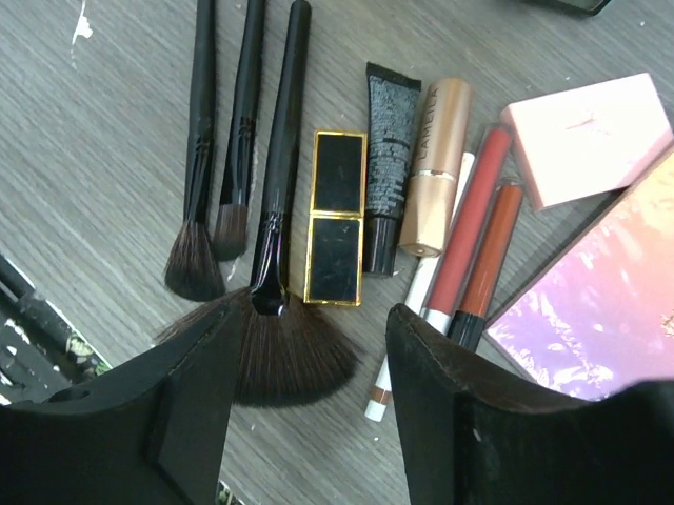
Q1. Which is farther away in this picture, the point at (536, 246) or the point at (172, 449)? Reply in plain English.
A1. Between the point at (536, 246) and the point at (172, 449), the greater distance from the camera belongs to the point at (536, 246).

Q2. how far is the point at (536, 246) from the point at (259, 388) in real life
Measure in millimeters. Reply in plain English.
A2. Measured point to point, the point at (259, 388) and the point at (536, 246) are 141 millimetres apart.

Q3. From the point at (365, 277), how far is the point at (33, 43), in millimeters? Reply in plain English.
A3. A string stretched from the point at (365, 277) to the point at (33, 43) would measure 195 millimetres.

Q4. Of the point at (259, 388) and the point at (217, 23), which one is farther from the camera? Reply in plain English.
A4. Of the point at (217, 23) and the point at (259, 388), the one with the larger depth is the point at (217, 23).

Q5. Find the distance between the point at (33, 43) and the camera. Measure in millimeters. Reply in plain English.
A5. In this image, the depth of the point at (33, 43) is roughly 213 millimetres.

Q6. What depth does the camera see the point at (38, 304) at, in millimeters? Reply in plain English.
A6. Along the camera's viewing axis, the point at (38, 304) is 194 millimetres out.

Q7. Now find how far the point at (217, 23) is from the point at (172, 449). Measure in millimeters. Reply in plain English.
A7. Measured in 3D, the distance from the point at (172, 449) to the point at (217, 23) is 208 millimetres.

